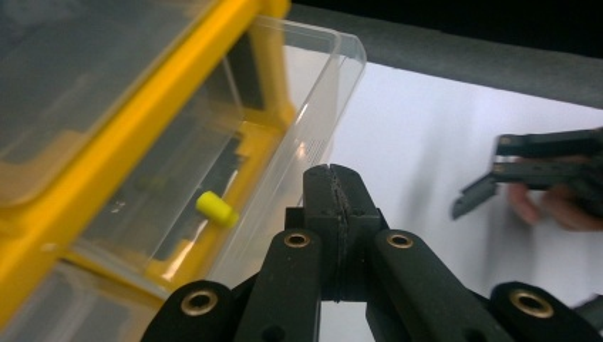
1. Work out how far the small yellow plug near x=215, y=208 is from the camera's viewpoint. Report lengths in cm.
17.1 cm
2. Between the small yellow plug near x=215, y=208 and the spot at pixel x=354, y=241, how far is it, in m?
0.108 m
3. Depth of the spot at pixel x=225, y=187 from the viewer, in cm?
19.1 cm
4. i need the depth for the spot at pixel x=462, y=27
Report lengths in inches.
48.1 in
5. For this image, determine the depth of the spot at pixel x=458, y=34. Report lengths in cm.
125.6 cm
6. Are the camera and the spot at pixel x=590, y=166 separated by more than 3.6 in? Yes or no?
Yes
